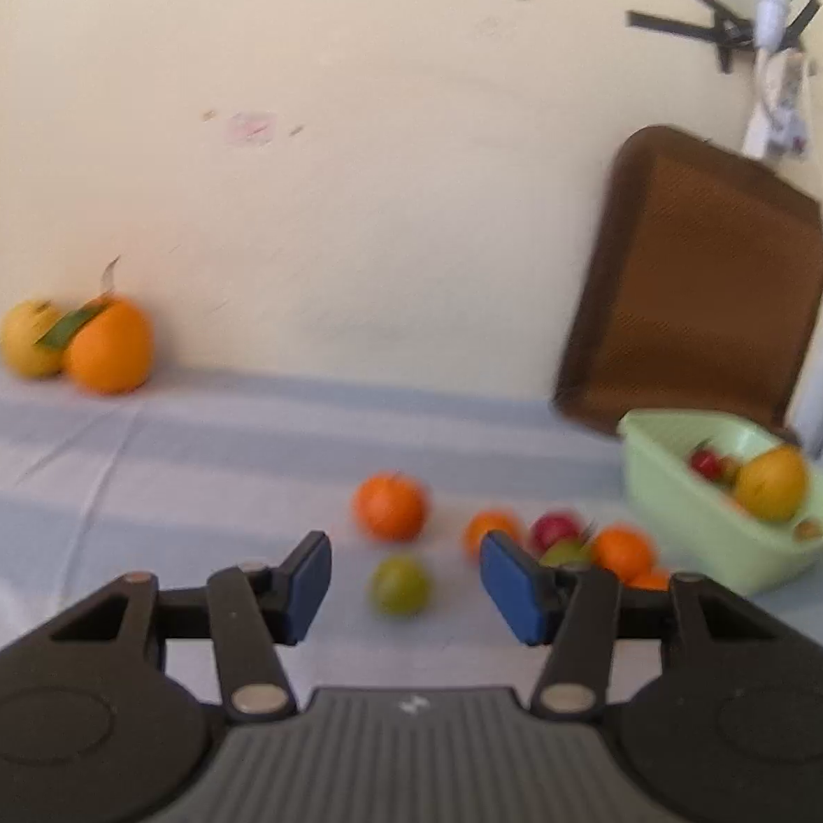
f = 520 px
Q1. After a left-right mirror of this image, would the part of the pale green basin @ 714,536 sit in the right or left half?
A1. left

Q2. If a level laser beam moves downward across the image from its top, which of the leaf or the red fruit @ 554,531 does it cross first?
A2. the leaf

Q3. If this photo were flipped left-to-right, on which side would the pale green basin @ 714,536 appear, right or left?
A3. left

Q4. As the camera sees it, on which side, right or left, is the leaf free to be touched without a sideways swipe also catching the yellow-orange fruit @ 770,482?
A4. left

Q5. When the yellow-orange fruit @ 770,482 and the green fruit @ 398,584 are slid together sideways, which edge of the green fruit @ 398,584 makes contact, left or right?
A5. right

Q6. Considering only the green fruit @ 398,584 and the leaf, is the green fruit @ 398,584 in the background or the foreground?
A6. the foreground

